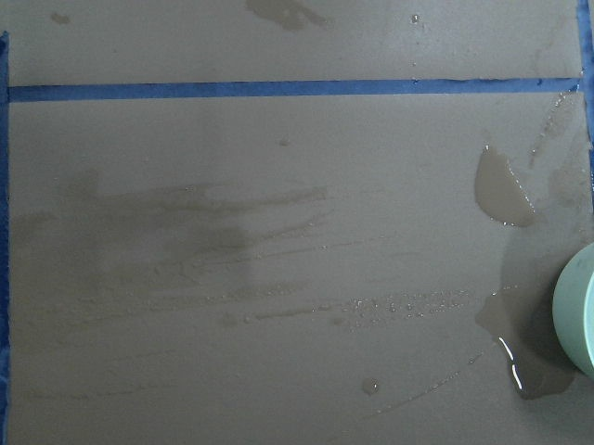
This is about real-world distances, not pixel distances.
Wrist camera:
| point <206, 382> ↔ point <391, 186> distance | 17.4 cm |
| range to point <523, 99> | 29.9 cm |
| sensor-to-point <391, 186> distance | 28.9 cm |
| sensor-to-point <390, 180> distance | 28.9 cm |
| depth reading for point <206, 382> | 27.4 cm |
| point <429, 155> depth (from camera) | 29.2 cm |
